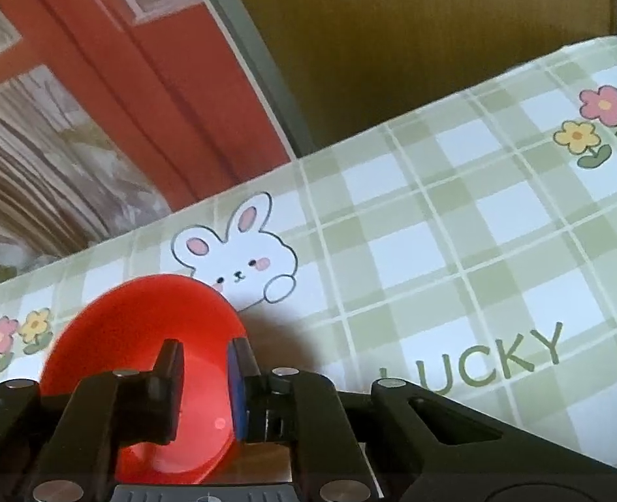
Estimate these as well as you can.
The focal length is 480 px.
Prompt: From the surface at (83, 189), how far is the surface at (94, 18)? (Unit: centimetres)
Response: 15 centimetres.

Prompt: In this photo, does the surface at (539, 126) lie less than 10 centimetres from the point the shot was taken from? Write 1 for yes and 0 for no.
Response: 0

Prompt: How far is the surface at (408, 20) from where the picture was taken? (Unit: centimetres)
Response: 32 centimetres.

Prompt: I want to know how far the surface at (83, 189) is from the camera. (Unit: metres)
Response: 0.35 metres.

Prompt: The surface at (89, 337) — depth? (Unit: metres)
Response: 0.24 metres.

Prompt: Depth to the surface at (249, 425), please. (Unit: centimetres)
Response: 10 centimetres.

